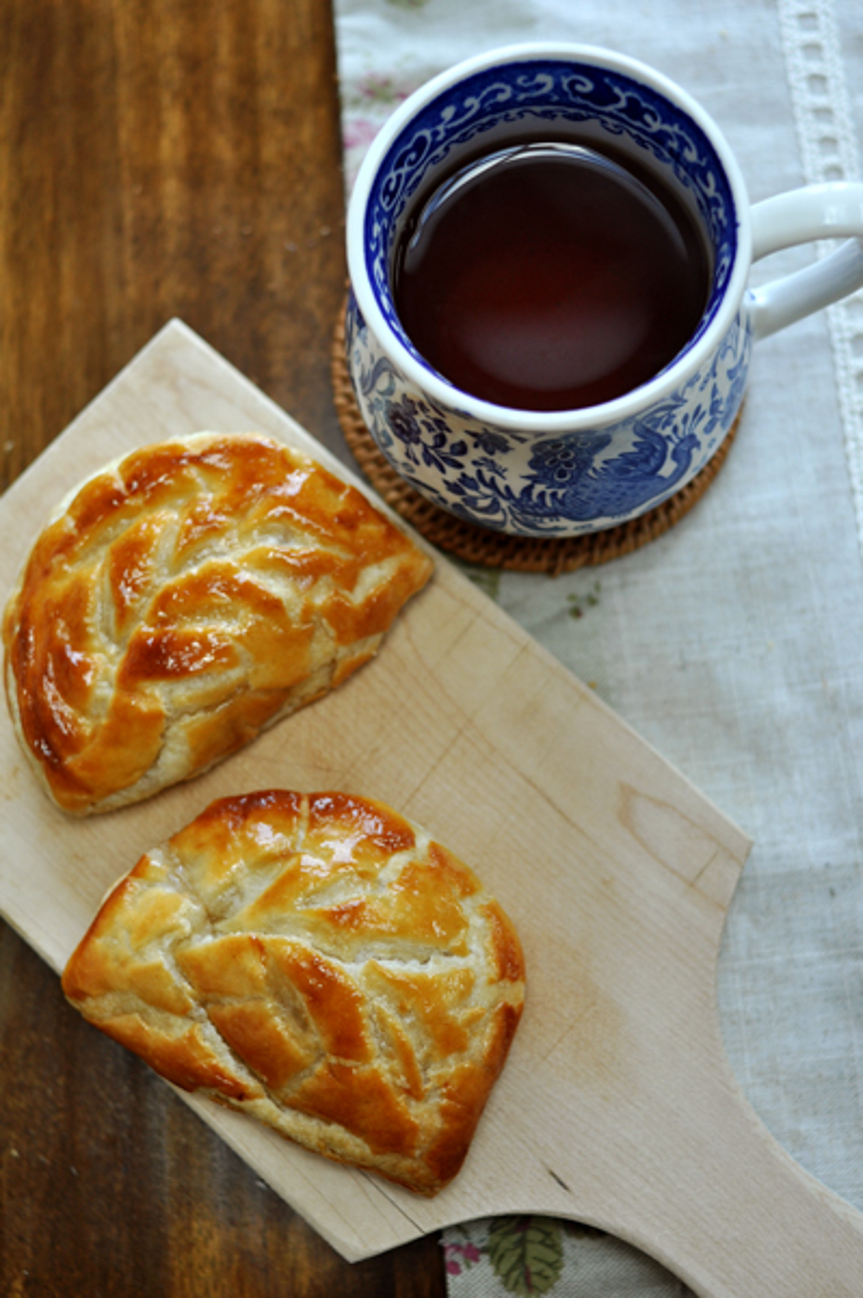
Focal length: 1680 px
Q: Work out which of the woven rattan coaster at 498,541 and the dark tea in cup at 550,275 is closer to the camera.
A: The dark tea in cup is nearer the lens.
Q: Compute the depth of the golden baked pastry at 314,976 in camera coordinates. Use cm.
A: The golden baked pastry at 314,976 sits about 42.1 centimetres away.
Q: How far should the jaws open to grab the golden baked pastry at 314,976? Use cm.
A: 8.5 centimetres wide.
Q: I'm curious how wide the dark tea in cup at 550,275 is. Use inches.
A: I'd put it at 3.0 inches.
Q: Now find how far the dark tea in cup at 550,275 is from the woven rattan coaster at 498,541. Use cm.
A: Approximately 8.9 centimetres.
